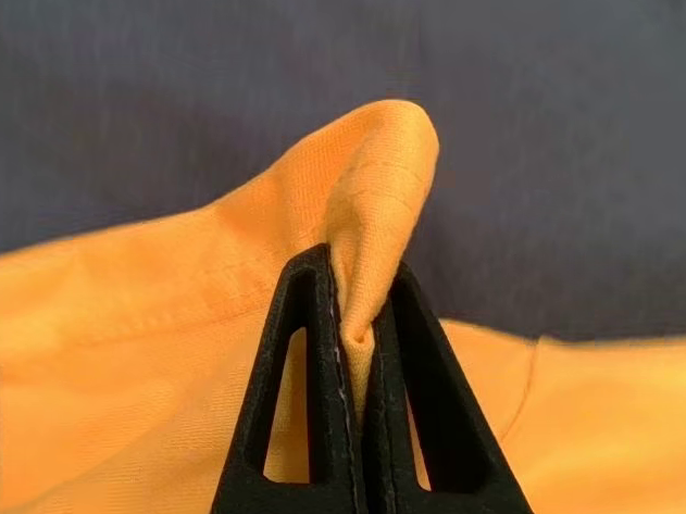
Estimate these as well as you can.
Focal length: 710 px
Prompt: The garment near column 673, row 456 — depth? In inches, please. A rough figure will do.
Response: The estimated depth of the garment near column 673, row 456 from the camera is 6 in.

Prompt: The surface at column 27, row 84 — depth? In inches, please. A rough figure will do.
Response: The estimated depth of the surface at column 27, row 84 from the camera is 6 in.

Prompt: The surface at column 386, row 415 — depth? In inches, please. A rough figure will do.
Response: The estimated depth of the surface at column 386, row 415 from the camera is 4 in.

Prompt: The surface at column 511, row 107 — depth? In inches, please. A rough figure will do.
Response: The estimated depth of the surface at column 511, row 107 from the camera is 7 in.

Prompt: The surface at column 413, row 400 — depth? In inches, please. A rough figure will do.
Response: The estimated depth of the surface at column 413, row 400 from the camera is 4 in.

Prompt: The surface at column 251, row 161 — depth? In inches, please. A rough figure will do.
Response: The estimated depth of the surface at column 251, row 161 from the camera is 7 in.

